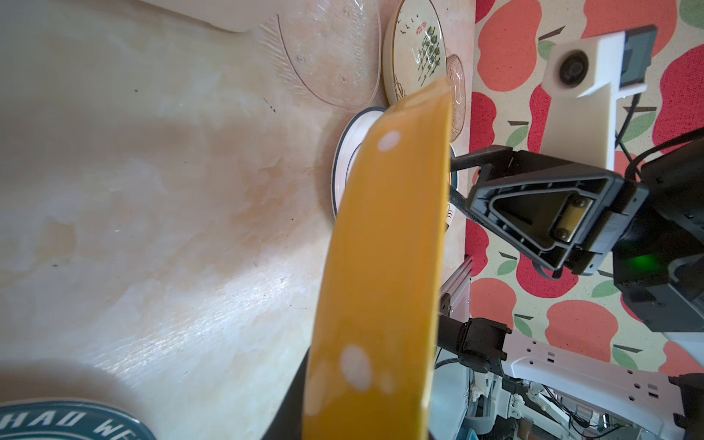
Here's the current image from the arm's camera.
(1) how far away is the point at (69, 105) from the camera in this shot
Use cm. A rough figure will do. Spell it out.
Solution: thirteen centimetres
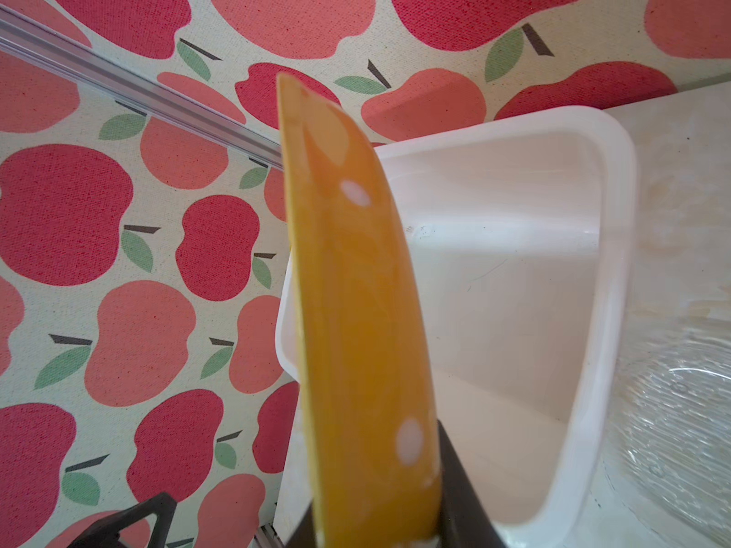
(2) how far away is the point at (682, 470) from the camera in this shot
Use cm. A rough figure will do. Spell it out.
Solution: twenty-two centimetres
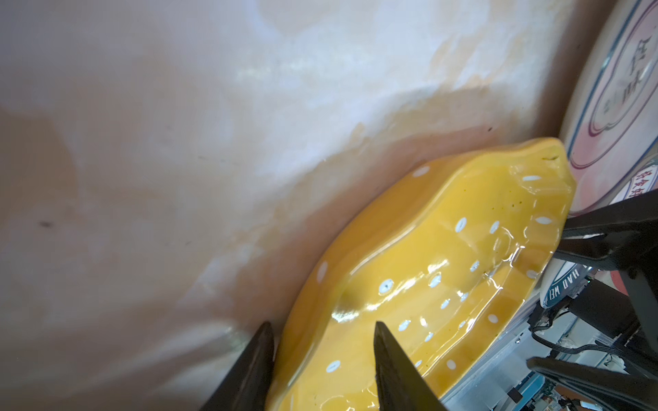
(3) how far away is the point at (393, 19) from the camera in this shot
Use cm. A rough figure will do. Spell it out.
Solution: seven centimetres
